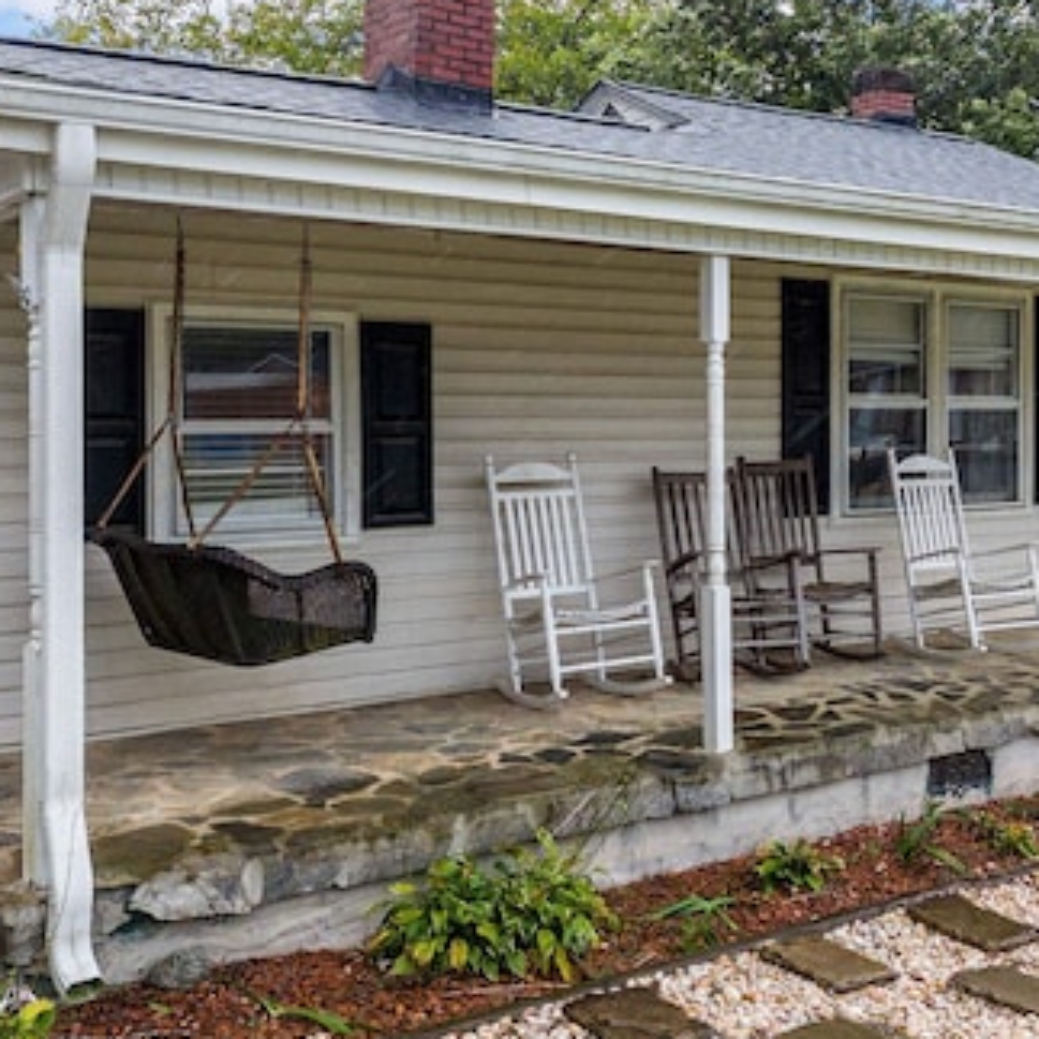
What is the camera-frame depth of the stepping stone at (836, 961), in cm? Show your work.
Edge pixels: (761, 949), (895, 975)
Actual span parallel to the image plane ≈ 39.5 cm
Apparent span = √((895 − 761)² + (975 − 949)²) = 136 px
Focal length ≈ 1420 px
Distance = focal length × actual span ÷ apparent span = 1420 × 39.5 ÷ 136 = 412.4 cm
